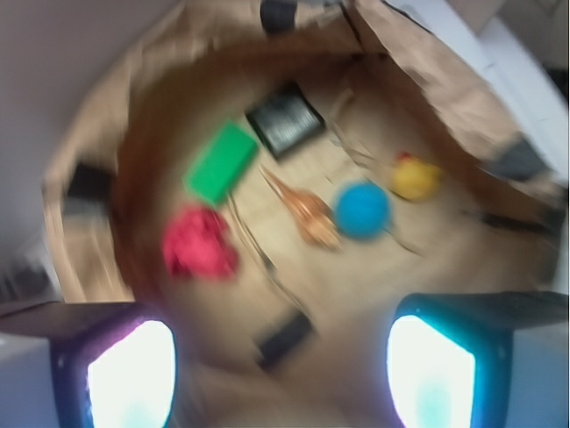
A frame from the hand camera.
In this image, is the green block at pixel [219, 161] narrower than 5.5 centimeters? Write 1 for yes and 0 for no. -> 1
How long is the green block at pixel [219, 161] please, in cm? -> 6.4 centimeters
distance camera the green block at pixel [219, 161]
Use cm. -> 23.2 centimeters
